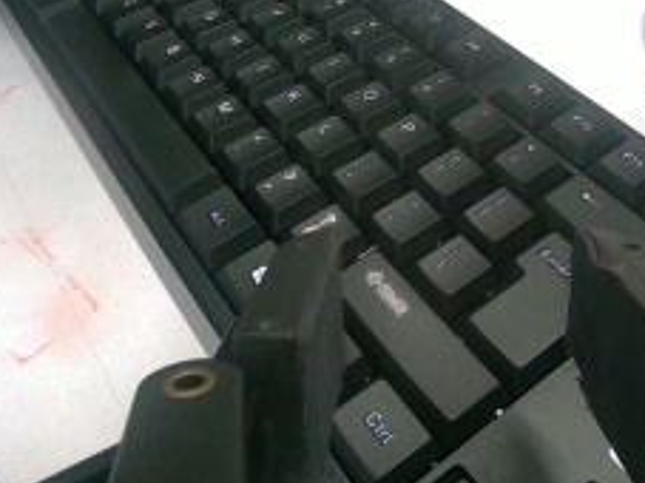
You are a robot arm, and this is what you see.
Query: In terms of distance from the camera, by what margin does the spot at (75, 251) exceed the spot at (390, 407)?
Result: 2.5 inches.
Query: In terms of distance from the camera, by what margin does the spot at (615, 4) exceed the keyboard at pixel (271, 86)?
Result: 1.8 inches.
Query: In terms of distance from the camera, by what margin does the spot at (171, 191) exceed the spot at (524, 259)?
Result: 1.3 inches.
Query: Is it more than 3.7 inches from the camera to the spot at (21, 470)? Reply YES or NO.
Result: YES.
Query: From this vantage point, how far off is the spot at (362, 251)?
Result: 6.1 inches.
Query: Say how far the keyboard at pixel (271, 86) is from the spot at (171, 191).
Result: 1.9 inches.
